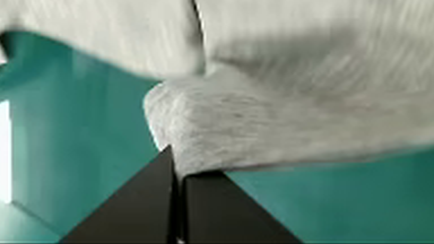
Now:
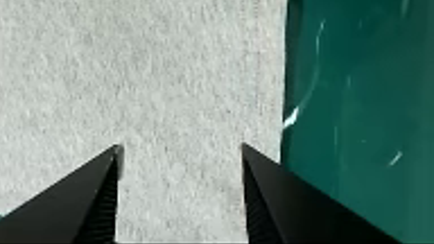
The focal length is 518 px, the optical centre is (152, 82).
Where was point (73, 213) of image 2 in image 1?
on the gripper
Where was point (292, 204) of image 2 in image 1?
on the gripper
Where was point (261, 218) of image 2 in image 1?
on the gripper
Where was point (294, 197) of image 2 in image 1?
on the gripper
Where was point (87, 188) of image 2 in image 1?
on the gripper
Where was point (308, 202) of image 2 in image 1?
on the gripper
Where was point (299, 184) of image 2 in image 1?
on the gripper
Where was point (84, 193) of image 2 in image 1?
on the gripper
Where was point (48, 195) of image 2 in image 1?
on the gripper
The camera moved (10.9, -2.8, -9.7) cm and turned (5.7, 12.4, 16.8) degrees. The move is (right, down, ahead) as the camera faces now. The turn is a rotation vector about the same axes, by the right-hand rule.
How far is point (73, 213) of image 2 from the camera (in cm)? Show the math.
Match in image 1: it moves with the camera, so can't triangulate
Depth by eye ≈ 11.9 cm
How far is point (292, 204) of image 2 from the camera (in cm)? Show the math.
Match in image 1: it moves with the camera, so can't triangulate
Depth by eye ≈ 12.6 cm
